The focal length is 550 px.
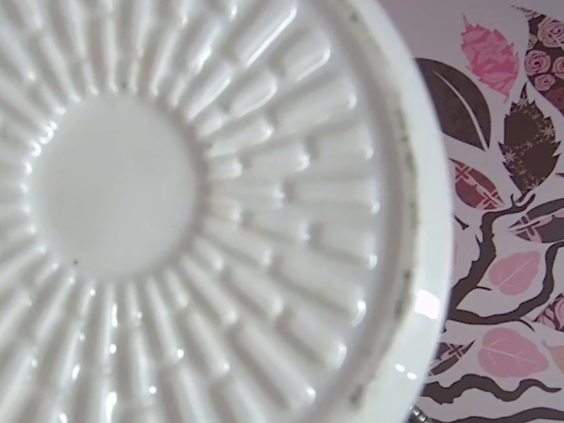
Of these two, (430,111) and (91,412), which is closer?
(91,412)

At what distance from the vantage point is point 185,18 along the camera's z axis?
0.253 feet

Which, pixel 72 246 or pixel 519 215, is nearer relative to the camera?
pixel 72 246

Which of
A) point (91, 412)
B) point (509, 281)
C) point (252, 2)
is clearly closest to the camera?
point (91, 412)

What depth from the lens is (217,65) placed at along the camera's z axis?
0.256 feet

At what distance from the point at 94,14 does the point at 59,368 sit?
4.5cm

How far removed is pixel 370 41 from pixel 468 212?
72.5cm

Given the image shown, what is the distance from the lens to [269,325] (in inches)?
2.76

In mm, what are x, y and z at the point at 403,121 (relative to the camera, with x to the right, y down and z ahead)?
(14, -10, 80)

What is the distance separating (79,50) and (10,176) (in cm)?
1.9

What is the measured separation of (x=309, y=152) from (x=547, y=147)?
757mm

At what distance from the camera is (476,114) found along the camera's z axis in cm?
80.6

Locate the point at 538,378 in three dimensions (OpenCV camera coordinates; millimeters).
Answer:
(276, 183, 710)

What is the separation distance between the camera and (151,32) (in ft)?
0.250

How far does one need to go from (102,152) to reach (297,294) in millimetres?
31

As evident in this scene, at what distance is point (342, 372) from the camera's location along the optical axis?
6.9 cm

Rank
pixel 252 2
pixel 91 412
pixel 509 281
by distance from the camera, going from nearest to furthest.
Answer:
pixel 91 412 → pixel 252 2 → pixel 509 281

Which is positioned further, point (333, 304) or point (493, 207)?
point (493, 207)

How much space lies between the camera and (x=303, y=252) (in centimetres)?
7.4

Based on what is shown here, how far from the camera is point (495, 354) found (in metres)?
0.727

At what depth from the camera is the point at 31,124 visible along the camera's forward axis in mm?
69

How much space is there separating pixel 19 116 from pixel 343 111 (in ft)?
0.142

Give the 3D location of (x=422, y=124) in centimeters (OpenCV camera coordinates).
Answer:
(1.7, -1.0, 8.0)
